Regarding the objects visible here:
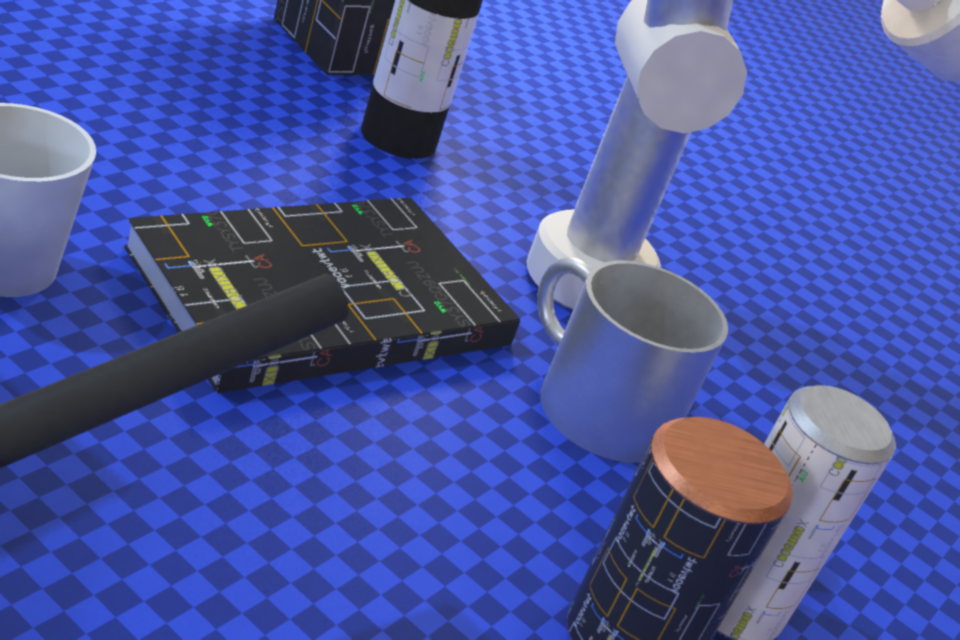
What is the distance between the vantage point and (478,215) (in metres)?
0.93

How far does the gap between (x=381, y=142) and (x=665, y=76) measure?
0.879 ft

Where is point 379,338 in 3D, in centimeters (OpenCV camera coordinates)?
(-5.7, 1.1, 73.8)

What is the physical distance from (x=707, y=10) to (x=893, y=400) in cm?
31.2

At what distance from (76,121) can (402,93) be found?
22.8cm

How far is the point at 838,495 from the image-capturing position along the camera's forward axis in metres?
0.59

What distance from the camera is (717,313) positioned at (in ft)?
2.46

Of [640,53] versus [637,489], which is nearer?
[637,489]

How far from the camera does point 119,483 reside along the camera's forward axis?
61.7 centimetres

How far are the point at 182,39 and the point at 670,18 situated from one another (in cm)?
43.1

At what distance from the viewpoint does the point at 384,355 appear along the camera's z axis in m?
0.75

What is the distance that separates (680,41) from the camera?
0.75 m

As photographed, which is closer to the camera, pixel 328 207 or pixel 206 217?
pixel 206 217

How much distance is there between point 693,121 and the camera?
78.6 cm

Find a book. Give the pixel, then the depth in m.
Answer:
[348,242], 0.810 m

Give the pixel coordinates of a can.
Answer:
(827, 496)

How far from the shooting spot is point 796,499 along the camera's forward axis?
1.965ft

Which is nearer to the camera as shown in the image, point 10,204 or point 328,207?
point 10,204

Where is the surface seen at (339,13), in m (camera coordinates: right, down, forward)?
(-0.110, -0.240, 1.011)
